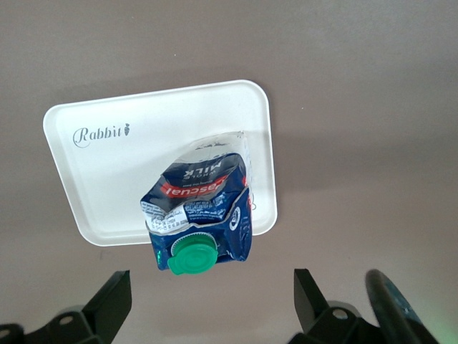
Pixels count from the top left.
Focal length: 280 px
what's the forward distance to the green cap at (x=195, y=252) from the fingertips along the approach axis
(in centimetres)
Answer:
2.4cm
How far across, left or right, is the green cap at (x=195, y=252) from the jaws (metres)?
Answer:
left: 0.013m
